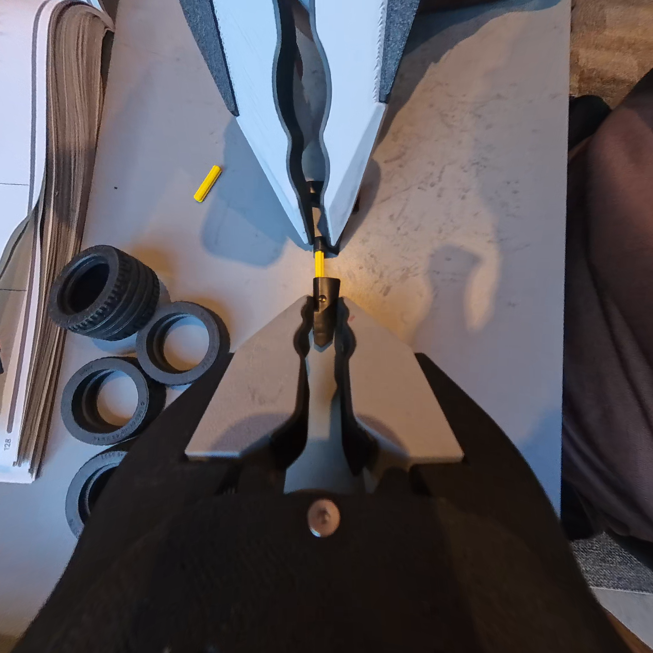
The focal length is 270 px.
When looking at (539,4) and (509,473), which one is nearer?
(509,473)

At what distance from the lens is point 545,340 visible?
0.155 meters

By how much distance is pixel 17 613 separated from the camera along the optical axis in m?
0.132

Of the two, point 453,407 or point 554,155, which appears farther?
point 554,155

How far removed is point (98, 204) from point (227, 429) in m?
0.170

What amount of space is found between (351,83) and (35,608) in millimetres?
275

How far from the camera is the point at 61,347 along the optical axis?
5.82 inches

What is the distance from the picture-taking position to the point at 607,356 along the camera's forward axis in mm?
153

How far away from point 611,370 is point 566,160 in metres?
0.128

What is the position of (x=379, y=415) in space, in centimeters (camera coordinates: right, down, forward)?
(1.4, 2.4, 7.4)

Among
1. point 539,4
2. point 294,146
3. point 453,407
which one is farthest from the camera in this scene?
point 539,4

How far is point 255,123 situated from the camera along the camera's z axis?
0.393 feet

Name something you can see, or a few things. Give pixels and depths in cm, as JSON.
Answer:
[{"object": "grey bench", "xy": [459, 212], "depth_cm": 16.3}, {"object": "short yellow axle", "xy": [319, 263], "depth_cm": 15.0}, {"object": "black tapered connector", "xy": [325, 311], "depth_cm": 14.6}, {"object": "thick instruction booklet", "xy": [46, 212], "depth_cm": 13.8}]

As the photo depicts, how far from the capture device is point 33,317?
133 millimetres

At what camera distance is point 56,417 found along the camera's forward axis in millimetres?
144

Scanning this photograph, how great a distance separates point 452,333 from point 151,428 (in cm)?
14.5

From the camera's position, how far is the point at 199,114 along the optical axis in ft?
0.549

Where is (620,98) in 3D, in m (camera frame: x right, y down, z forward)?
(1.008, -0.781, 0.938)
